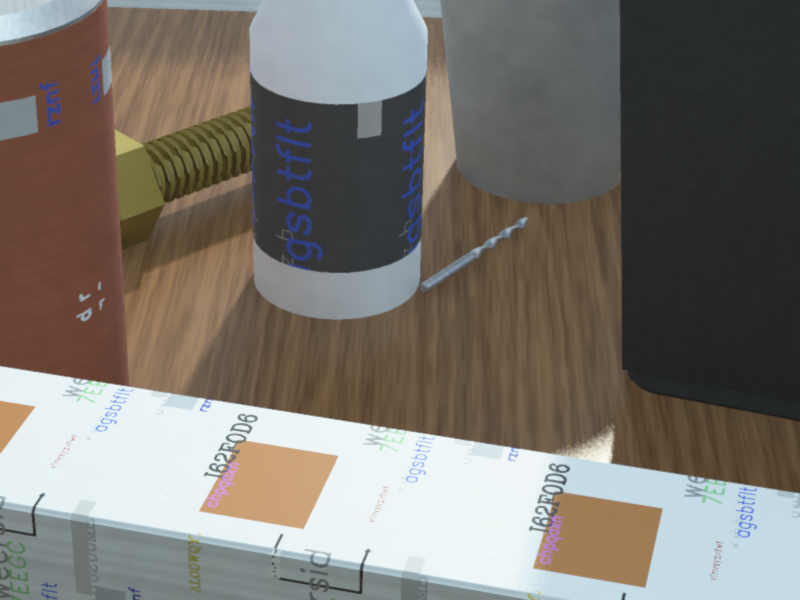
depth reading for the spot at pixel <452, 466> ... 0.33 m
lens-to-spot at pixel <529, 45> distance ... 0.57 m
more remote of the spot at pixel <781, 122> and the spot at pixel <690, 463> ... the spot at pixel <690, 463>
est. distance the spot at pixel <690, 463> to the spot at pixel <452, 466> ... 0.17 m
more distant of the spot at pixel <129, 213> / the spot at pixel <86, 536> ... the spot at pixel <129, 213>
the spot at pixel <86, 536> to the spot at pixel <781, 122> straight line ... 0.19 m
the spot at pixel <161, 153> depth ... 0.58 m
